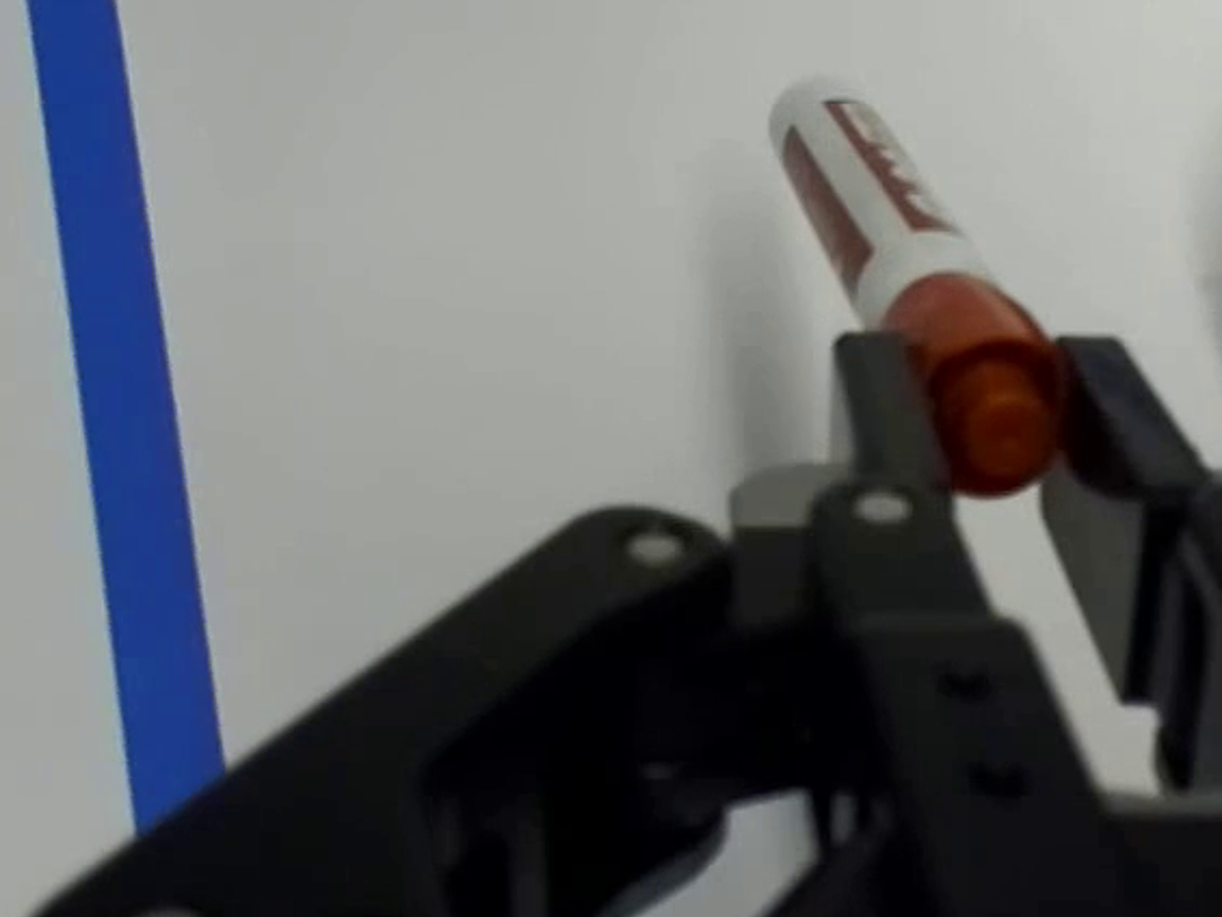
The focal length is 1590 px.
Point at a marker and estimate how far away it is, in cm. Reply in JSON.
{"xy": [920, 288], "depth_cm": 18.2}
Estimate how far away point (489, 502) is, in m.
0.347
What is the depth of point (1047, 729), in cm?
9.4
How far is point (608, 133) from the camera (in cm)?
35.5
